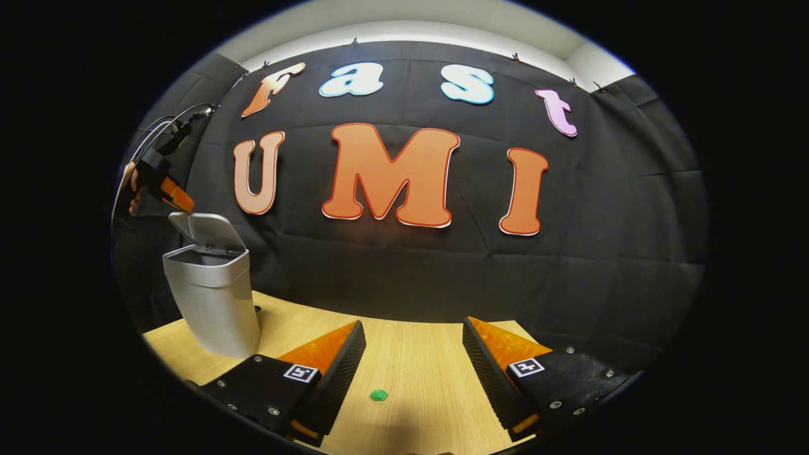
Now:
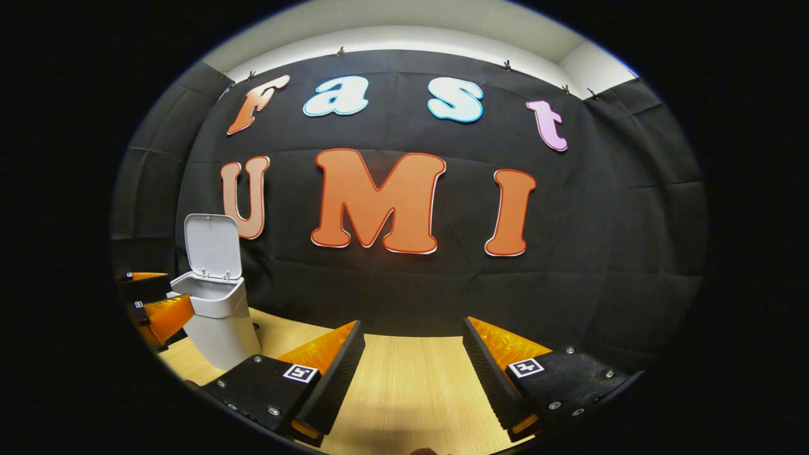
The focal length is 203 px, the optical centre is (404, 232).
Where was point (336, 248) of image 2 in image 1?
[347, 220]
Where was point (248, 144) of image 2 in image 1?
[262, 124]
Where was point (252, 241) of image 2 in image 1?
[260, 217]
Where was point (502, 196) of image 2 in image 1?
[515, 173]
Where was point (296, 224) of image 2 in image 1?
[307, 198]
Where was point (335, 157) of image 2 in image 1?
[350, 131]
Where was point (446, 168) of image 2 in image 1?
[460, 143]
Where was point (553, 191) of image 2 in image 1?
[566, 173]
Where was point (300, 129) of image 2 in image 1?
[315, 108]
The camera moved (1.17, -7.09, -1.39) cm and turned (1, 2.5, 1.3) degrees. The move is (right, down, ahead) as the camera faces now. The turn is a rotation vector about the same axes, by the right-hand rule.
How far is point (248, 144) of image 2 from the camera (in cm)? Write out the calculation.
In image 1: (262, 124)
Lens distortion: too large to triangulate
Depth ≈ 49.6 cm
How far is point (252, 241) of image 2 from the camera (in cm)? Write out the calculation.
In image 1: (260, 217)
Lens distortion: too large to triangulate
Depth ≈ 54.5 cm
